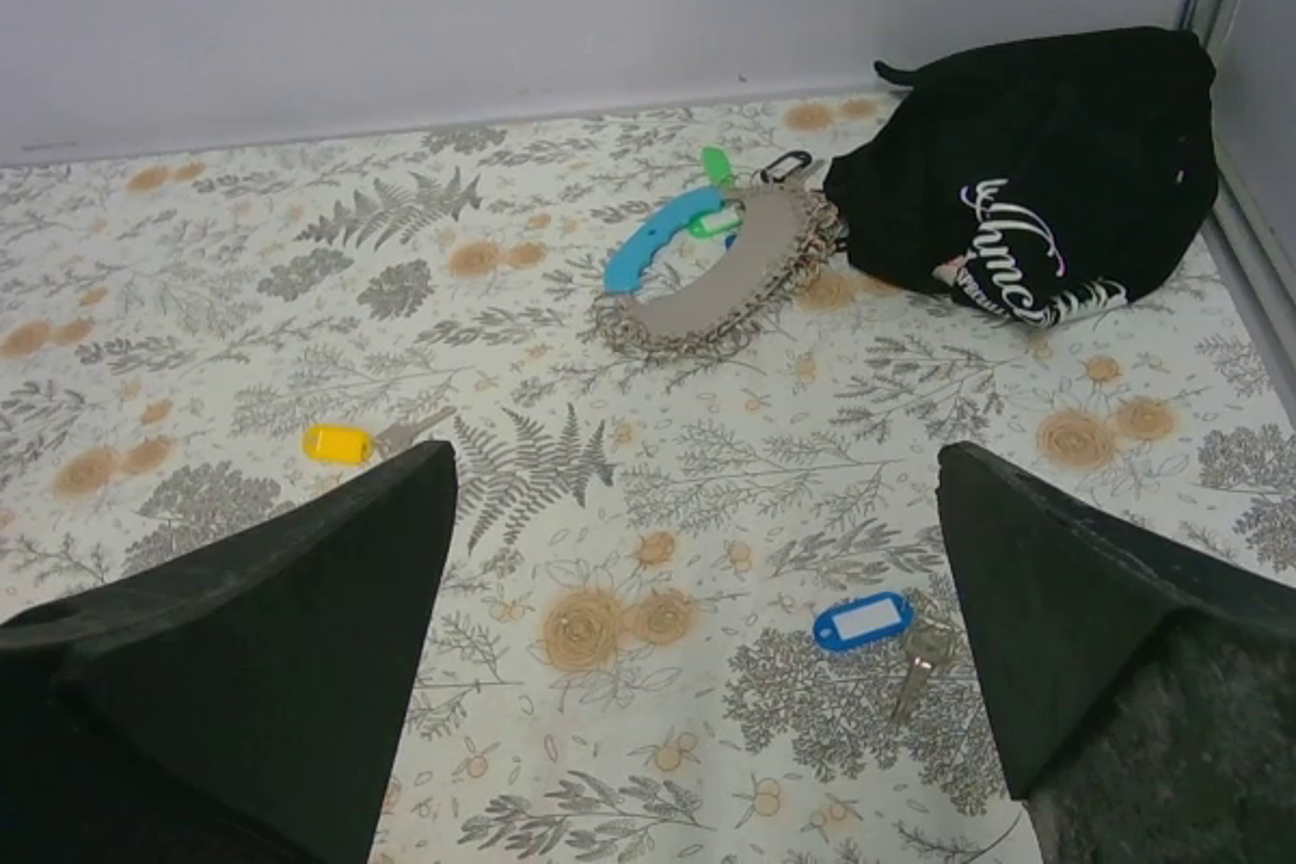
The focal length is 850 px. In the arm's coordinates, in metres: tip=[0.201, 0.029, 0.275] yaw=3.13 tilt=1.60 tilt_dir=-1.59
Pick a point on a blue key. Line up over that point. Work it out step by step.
Blue key: pixel (862, 625)
Spot straight below the gripper: (801, 829)
Gap right in the picture ≈ 0.036 m
Gap up in the picture ≈ 0.086 m
Picture right, in the arm's axes = (cos(yaw), sin(yaw)) = (cos(3.13), sin(3.13)) = (-1.000, 0.012)
Picture up, in the arm's axes = (-sin(yaw), cos(yaw)) = (-0.012, -1.000)
Move = gap right × picture right + gap up × picture up = 0.036 × (-1.000, 0.012) + 0.086 × (-0.012, -1.000) = (-0.037, -0.086) m
New position = tip + move = (0.201, 0.029) + (-0.037, -0.086) = (0.164, -0.057) m
Distance to move = √((-0.037)² + (-0.086)²) = 0.094 m
Lined up before moving (within 0.02 m)? 0.094 ≥ 0.02, so no
